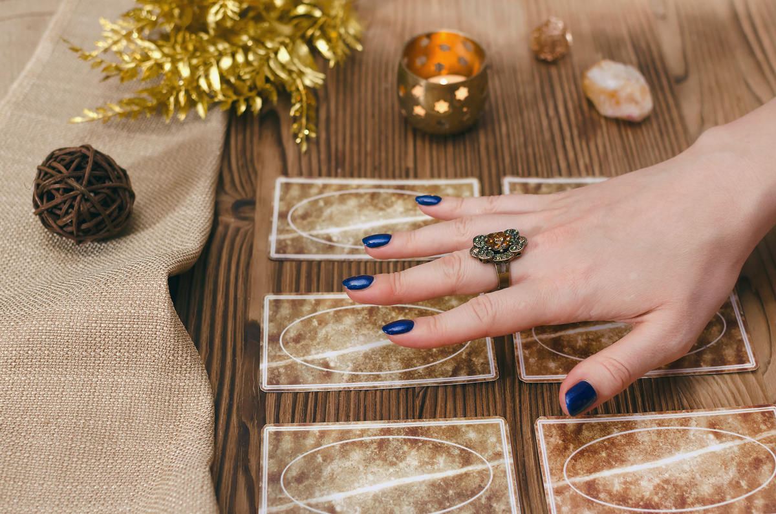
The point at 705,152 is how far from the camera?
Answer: 13.8 inches
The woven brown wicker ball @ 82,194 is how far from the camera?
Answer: 12.8 inches
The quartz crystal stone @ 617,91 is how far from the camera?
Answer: 16.8 inches
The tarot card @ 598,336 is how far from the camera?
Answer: 13.7 inches
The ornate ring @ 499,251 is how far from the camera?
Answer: 13.1 inches
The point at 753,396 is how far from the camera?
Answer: 13.3 inches
